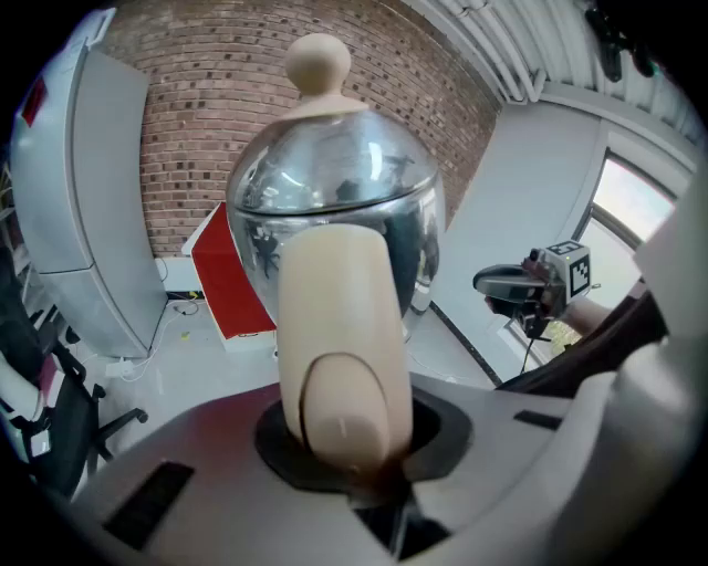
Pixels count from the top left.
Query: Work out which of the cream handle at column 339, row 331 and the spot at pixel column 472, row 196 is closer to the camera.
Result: The cream handle at column 339, row 331
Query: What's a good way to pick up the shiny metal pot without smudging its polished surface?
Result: Hold it by its handle
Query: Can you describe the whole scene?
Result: A fisheye view shows a polished metal pot with cream fittings right in front of the camera, above a grey gripper. Behind it are a brick wall, a tall grey fridge-like cabinet, a red panel and a pale floor. On the right, a device with a black-and-white square marker is near a window, and part of a black office chair is on the left.
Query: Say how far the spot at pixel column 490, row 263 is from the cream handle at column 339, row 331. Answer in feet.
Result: 6.2 ft
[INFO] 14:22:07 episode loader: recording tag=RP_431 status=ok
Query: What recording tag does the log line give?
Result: RP_431
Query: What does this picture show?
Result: A shiny metal pot with a cream handle and a round cream knob is held up close to the camera in a room with a brick wall.
